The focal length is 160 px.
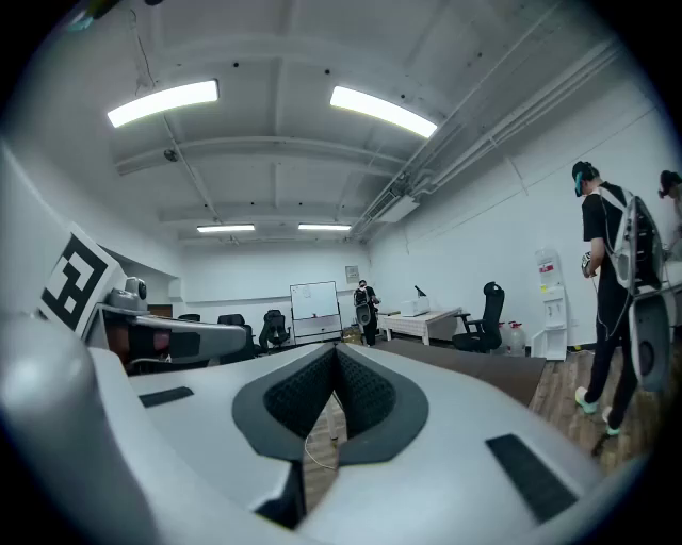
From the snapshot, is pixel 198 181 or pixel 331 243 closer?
pixel 198 181

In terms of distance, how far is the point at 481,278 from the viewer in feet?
6.567

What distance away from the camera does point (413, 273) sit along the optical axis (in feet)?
11.347

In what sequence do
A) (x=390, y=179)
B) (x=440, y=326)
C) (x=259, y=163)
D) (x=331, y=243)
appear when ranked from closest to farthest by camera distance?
1. (x=259, y=163)
2. (x=440, y=326)
3. (x=390, y=179)
4. (x=331, y=243)

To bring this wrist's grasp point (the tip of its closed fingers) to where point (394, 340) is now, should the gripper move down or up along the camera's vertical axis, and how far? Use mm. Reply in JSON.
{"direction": "down", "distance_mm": 641}

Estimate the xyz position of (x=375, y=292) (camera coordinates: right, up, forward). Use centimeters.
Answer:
(124.9, -81.6, 501.1)

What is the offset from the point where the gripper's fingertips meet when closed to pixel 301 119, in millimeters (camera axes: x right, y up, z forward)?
(-484, 2107, 1657)

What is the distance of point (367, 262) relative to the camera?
5321 millimetres

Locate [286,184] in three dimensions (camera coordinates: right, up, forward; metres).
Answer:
(-0.991, 1.621, 2.919)

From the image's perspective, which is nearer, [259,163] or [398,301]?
[259,163]

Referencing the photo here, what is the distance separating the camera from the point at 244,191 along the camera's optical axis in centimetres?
283.8

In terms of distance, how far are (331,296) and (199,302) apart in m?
3.710

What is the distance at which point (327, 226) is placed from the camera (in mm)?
3506

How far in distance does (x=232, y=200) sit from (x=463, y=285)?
4764mm

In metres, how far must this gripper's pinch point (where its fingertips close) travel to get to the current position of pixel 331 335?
4.733

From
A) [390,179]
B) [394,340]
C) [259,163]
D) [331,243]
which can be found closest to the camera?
[394,340]

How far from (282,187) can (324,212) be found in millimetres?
1183

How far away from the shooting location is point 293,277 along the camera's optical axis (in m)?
4.560

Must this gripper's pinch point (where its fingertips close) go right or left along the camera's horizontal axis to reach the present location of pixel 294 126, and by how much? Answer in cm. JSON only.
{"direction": "left", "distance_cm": 58.9}

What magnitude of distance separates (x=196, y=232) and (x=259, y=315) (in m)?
2.825

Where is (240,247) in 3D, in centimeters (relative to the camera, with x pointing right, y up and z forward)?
(-278.4, 55.4, 427.3)

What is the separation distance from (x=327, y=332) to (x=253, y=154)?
438.8 centimetres

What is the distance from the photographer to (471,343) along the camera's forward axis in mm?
1466

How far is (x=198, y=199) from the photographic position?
2.611m

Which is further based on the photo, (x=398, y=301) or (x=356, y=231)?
(x=356, y=231)

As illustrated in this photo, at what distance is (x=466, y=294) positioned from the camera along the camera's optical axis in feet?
7.362

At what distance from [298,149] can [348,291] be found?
3.907m
